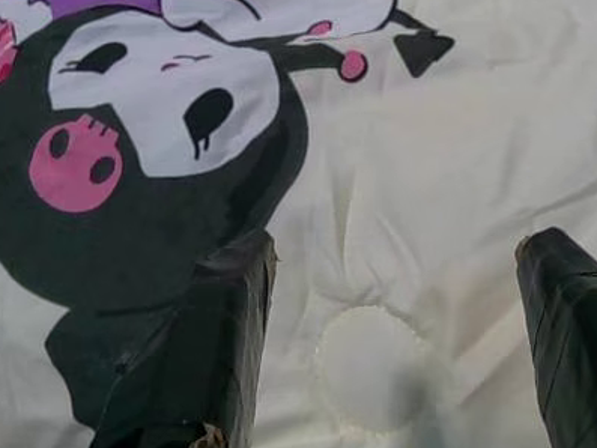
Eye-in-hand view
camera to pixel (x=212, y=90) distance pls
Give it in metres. 0.238
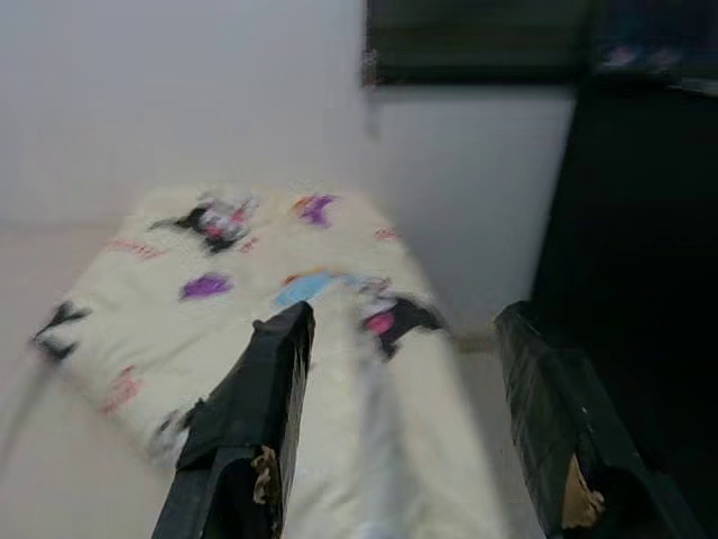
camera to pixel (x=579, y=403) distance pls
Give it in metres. 0.071
